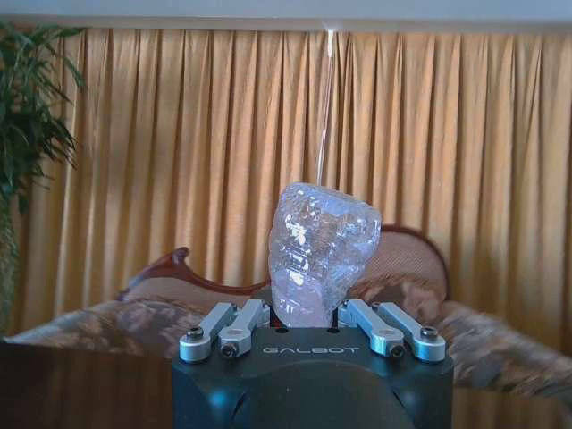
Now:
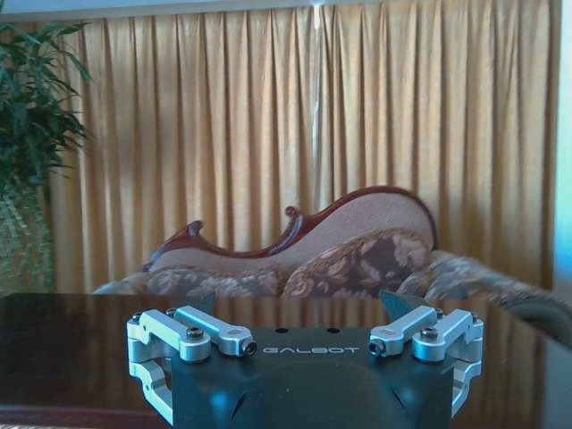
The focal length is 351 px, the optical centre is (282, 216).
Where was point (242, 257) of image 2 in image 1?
[230, 293]
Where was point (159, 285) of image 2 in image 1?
[130, 319]
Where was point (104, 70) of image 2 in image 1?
[103, 80]
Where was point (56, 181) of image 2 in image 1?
[37, 192]
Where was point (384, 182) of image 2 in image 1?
[392, 220]
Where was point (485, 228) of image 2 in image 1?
[500, 278]
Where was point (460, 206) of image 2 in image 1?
[473, 252]
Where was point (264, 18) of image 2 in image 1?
[276, 40]
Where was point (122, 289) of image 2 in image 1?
[86, 320]
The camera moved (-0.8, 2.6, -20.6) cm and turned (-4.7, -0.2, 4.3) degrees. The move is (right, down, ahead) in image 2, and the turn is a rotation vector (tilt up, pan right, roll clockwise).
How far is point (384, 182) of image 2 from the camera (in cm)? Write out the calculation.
In image 1: (392, 220)
Lens distortion: small
Without the rotation = (392, 220) rotated by (4.7, 0.2, -4.3) degrees = (393, 183)
Disparity in x = 393 - 384 = 9 px, too small to triangulate
Depth by eye: about 246.2 cm
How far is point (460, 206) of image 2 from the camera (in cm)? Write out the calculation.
In image 1: (473, 252)
Lens distortion: small
Without the rotation = (473, 252) rotated by (4.7, 0.2, -4.3) degrees = (475, 209)
Disparity in x = 475 - 460 = 15 px
Pixels from centre = 475 - 282 = 193 px
Depth = (focal length * move right - pixels from centre * move ahead) / disparity = (351 * (-0.8) - 193 * (-20.6)) / 15 = (-280.8 - (-3975.8)) / 15 = 3695 / 15 = 246.3 cm
